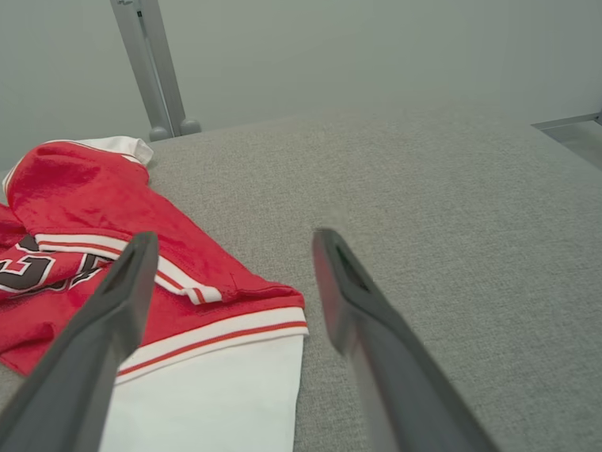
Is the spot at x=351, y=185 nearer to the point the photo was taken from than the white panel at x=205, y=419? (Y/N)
N

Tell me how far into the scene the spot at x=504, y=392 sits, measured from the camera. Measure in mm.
I'd say 228 mm.

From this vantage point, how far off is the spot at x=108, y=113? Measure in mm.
About 696 mm from the camera.

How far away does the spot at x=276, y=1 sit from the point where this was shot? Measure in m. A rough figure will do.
Depth: 0.67 m.

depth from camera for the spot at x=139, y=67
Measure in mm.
The depth is 663 mm.

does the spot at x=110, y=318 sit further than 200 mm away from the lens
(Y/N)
N

